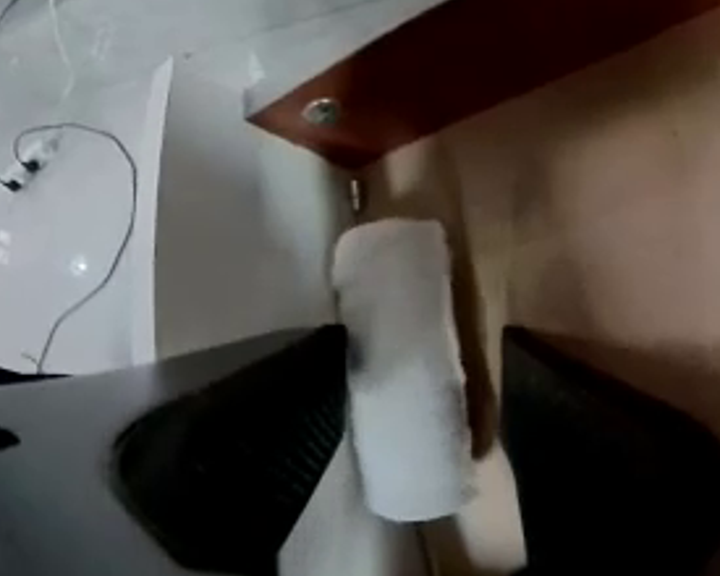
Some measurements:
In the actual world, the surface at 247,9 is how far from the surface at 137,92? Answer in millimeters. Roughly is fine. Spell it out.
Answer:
Three hundred thirty-five millimetres
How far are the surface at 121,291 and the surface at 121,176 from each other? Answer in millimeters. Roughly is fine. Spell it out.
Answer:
Two hundred forty-six millimetres
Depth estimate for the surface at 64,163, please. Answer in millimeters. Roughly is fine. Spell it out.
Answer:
Eight hundred eight millimetres
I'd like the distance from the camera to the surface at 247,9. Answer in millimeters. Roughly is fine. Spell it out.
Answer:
Seven hundred fifty-four millimetres
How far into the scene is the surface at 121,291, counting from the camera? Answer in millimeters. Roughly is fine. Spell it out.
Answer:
Six hundred ninety-six millimetres
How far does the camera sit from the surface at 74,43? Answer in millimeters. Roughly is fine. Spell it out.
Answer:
Seven hundred fifty millimetres
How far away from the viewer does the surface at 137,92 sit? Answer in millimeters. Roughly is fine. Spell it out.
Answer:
Eight hundred twenty-three millimetres
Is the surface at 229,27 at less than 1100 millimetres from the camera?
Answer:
Yes
